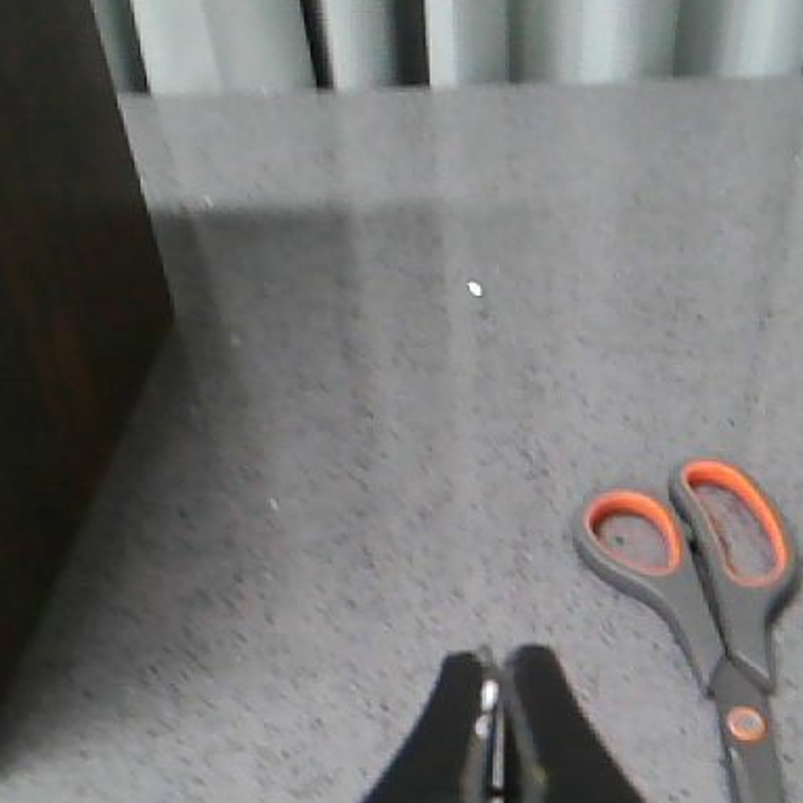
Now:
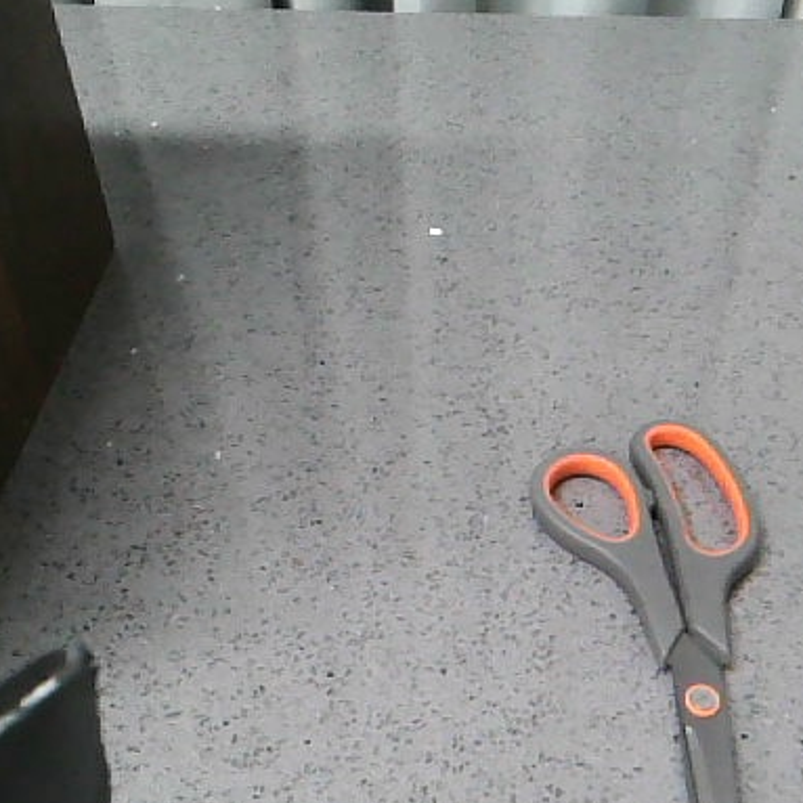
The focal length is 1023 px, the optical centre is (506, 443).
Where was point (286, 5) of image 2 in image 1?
[328, 82]
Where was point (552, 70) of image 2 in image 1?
[582, 133]
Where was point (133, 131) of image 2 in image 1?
[189, 207]
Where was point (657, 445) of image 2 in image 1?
[694, 481]
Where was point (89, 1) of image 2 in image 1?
[146, 87]
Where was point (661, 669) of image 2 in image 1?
[704, 696]
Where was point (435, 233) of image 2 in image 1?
[475, 290]
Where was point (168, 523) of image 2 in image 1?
[229, 569]
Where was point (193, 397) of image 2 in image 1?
[251, 451]
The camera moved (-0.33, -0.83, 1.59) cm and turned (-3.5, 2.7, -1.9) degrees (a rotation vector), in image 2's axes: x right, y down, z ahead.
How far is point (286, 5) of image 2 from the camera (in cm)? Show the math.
Match in image 1: (328, 82)
Lens distortion: small
Corrected for the turn = (328, 82) rotated by (3.5, -2.7, 1.9) degrees = (287, 0)
Parallax in y = 0 − 5 = -5 px, too small to triangulate
Estimated depth ≈ 66.3 cm
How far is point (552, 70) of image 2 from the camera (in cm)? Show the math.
Match in image 1: (582, 133)
Lens distortion: small
Corrected for the turn = (582, 133) rotated by (3.5, -2.7, 1.9) degrees = (546, 66)
Parallax in x = 546 − 552 = -6 px, too small to triangulate
Estimated depth ≈ 61.3 cm
